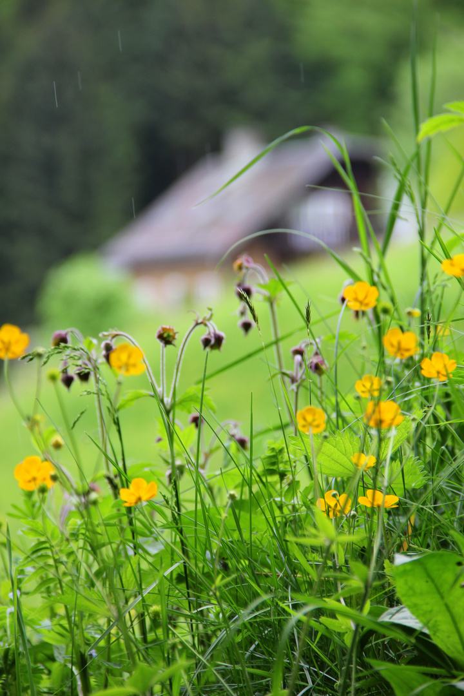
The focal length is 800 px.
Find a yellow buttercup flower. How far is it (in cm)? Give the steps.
Location: (34, 473)
Opposite edges: (14, 474), (53, 473)
Size in pixels = √((53 - 14)² + (474 - 473)²) = 39 px
Real size ≈ 2.5 cm
Depth = focal length · real size / size in pixels = 800 · 2.5 / 39 = 51.3 cm
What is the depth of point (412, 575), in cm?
40.2
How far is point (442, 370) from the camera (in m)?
0.47
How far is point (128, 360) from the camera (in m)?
0.48
